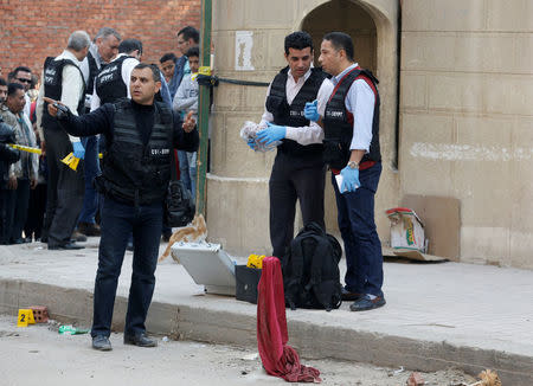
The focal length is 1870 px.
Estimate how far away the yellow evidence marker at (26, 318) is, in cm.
1425.0
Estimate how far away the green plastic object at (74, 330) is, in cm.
1369.9
